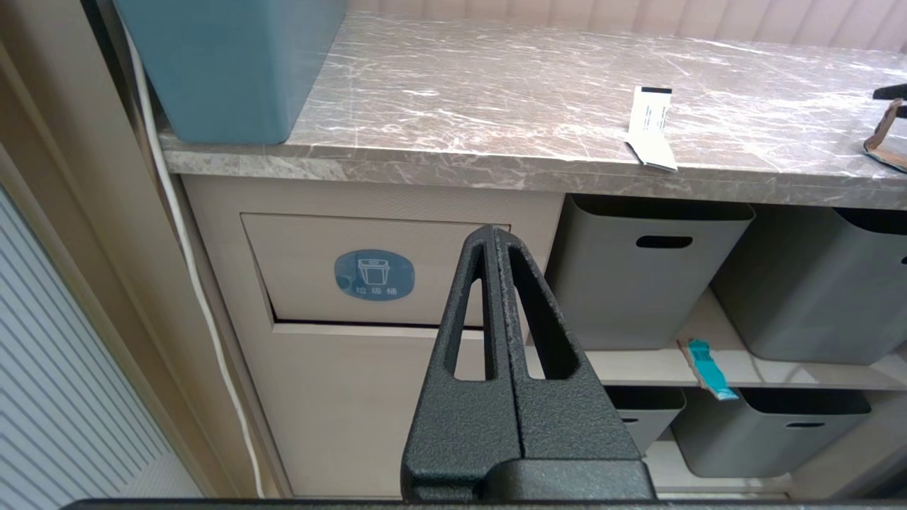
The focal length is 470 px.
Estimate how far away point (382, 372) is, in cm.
72.5
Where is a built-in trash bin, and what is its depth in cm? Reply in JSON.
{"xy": [374, 274], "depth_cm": 59.6}
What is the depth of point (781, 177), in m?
0.458
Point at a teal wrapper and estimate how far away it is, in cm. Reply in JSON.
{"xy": [705, 358], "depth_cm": 80.7}
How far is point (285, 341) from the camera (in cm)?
67.0
